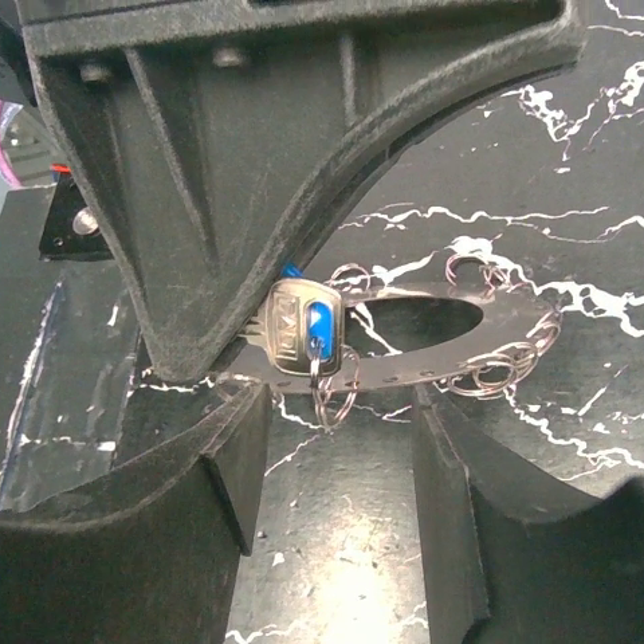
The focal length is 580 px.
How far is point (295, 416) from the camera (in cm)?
28.9
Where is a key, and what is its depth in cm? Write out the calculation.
Pixel: (293, 329)
Edges: (252, 319), (343, 334)
Apparent span = sqrt((343 - 252)**2 + (334 - 319)**2) = 92 px
True span ~ 2.2 cm
Depth = focal length * true span / apparent span = 580 * 2.2 / 92 = 13.9 cm
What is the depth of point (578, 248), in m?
0.287
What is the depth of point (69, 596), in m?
0.052
